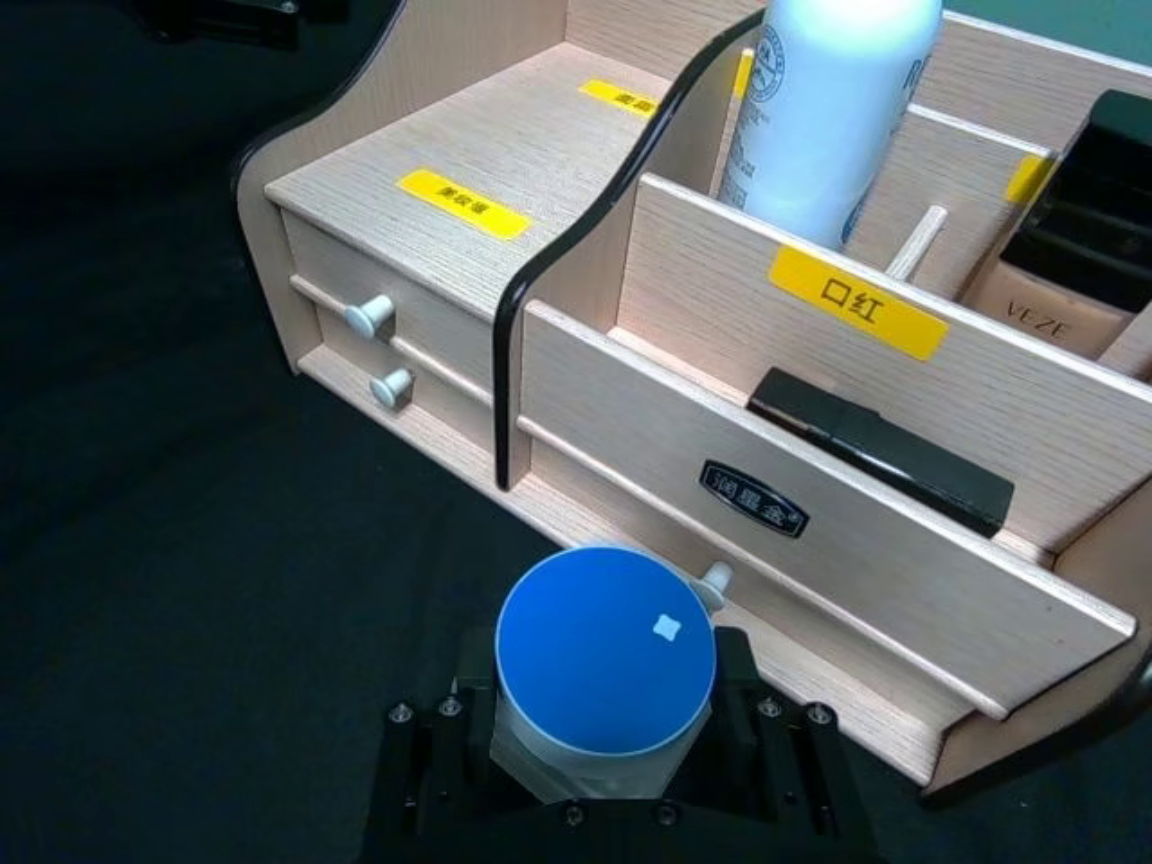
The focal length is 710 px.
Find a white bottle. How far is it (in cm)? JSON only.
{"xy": [837, 67], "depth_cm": 17.4}
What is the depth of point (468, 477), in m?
0.262
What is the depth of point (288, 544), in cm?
24.2
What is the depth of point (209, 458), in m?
0.262
